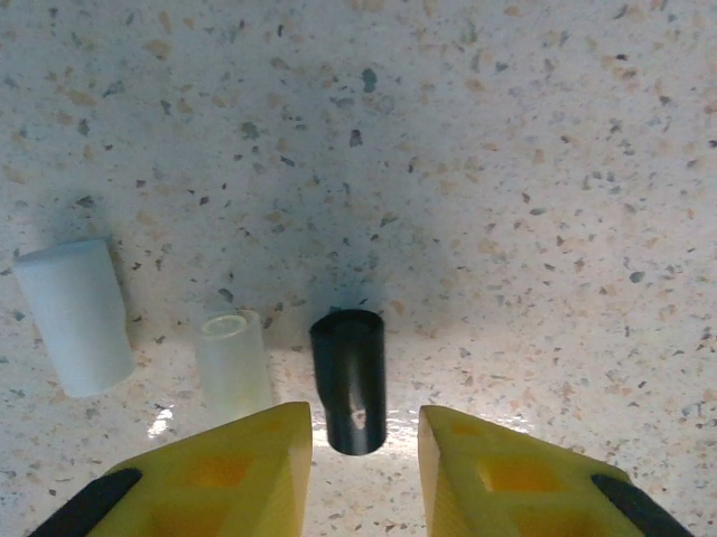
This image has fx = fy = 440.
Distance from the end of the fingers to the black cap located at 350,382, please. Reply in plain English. The Euclidean distance from the gripper fingertips to the black cap located at 350,382 is 0.011 m.
